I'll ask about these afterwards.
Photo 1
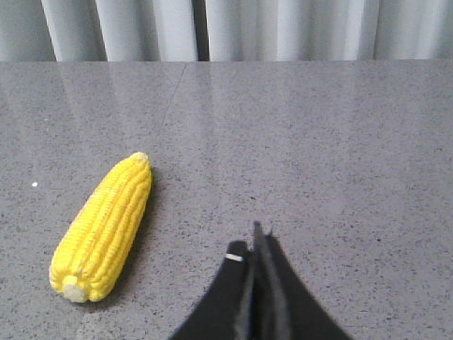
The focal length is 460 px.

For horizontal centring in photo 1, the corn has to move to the right.
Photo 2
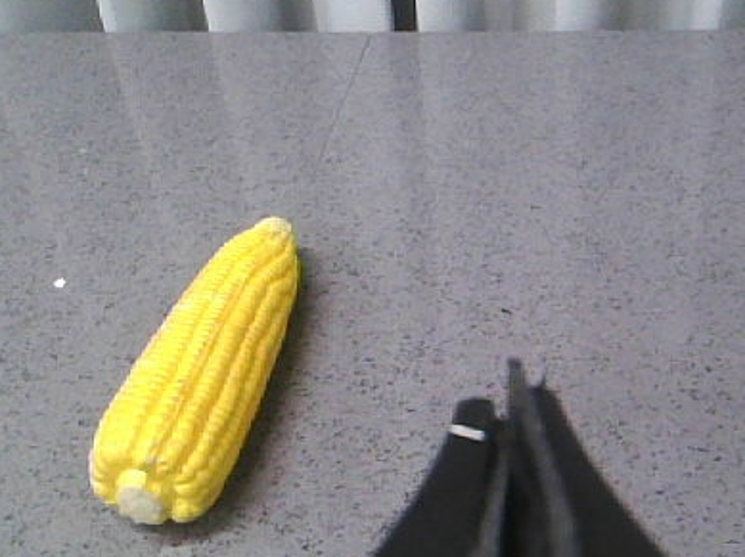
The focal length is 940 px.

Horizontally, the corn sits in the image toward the left.
